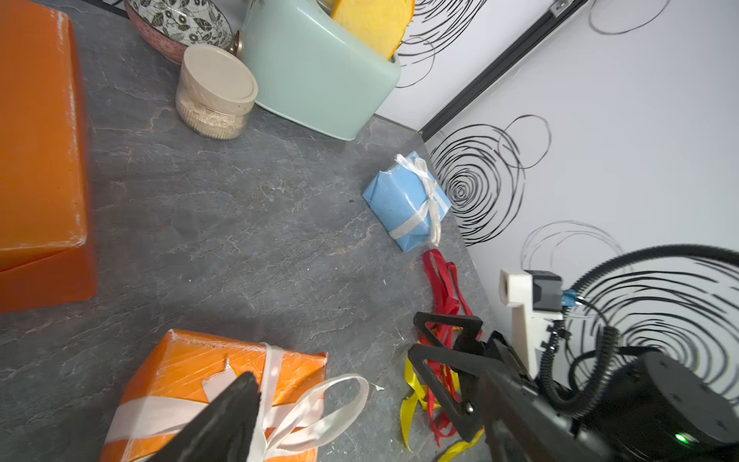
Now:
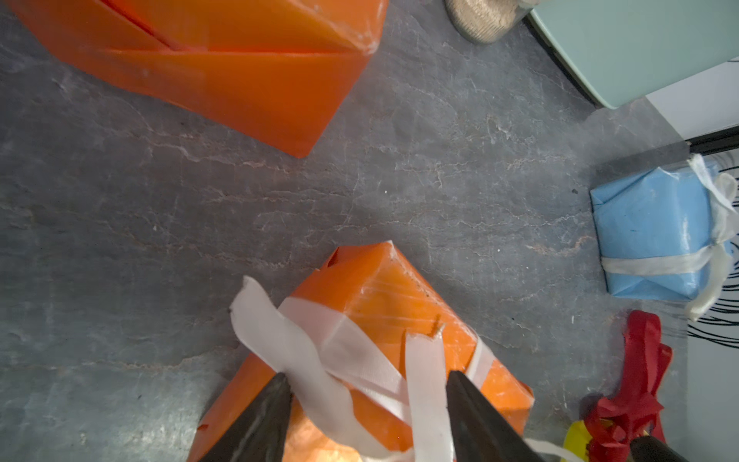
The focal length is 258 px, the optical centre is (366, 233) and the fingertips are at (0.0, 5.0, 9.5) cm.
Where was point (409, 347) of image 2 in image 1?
[206, 386]
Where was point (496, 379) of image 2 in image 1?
[290, 364]
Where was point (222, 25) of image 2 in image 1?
out of view
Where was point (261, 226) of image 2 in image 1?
[70, 371]
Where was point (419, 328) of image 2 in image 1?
[213, 370]
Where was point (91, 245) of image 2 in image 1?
out of view
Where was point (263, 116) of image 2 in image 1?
[25, 296]
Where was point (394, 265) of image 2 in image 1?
[178, 343]
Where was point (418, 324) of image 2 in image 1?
[211, 368]
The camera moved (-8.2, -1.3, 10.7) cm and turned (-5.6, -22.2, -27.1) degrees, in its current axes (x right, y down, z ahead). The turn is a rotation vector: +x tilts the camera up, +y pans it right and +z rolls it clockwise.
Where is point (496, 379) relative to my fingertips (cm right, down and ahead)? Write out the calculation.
In image 1: (290, 364)
Lens distortion: small
Corrected for the turn = (290, 364) rotated by (5.6, 22.2, 27.1) degrees = (349, 305)
Disparity in x = 349 - 496 = -147 px
Pixels from centre = 349 - 366 = -17 px
Depth = (focal length * move right - pixels from centre * move ahead) / disparity = (258 * (-8.2) - (-17) * 10.7) / (-147) = (-2115.6 - (-181.9)) / (-147) = -1933.7 / (-147) = 13.2 cm
Right of the camera: about 6.7 cm
Down from the camera: about 7.0 cm
From the fingertips = (right, down, depth) - fingertips = (6.7, 7.0, 13.2) - (0.0, 5.0, 9.5) = (6.7, 2.0, 3.7) cm
Between the fingers? no
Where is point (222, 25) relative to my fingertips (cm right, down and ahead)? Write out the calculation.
In image 1: out of view, so can't triangulate
Estimated depth: about 8.7 cm
Right of the camera: about -4.9 cm
Down from the camera: about -6.6 cm
From the fingertips = (right, down, depth) - fingertips = (-4.9, -6.6, 8.7) - (0.0, 5.0, 9.5) = (-4.9, -11.6, -0.8) cm
Between the fingers? no
